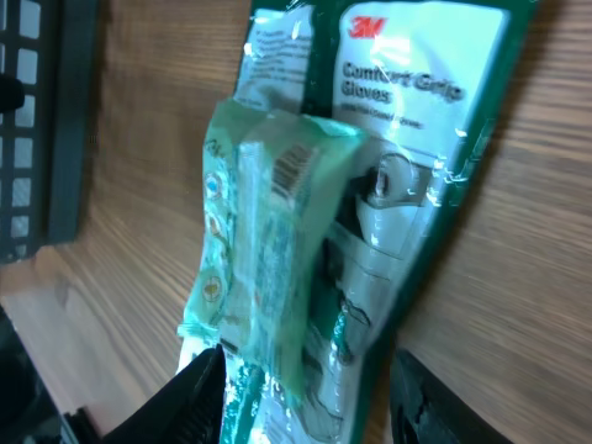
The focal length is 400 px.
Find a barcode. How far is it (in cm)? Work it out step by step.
Position in the image: (292, 162)
Opposite edges: (278, 194), (300, 146)
Span in the image = √((300 - 278)² + (194 - 146)²) = 53 px
Physical span ≈ 2.1 cm
Distance from the camera = focal length · physical span / span in the image = 400 · 2.1 / 53 = 15.8 cm
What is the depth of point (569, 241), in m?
0.124
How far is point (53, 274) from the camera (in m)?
0.472
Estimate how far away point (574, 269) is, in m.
0.123
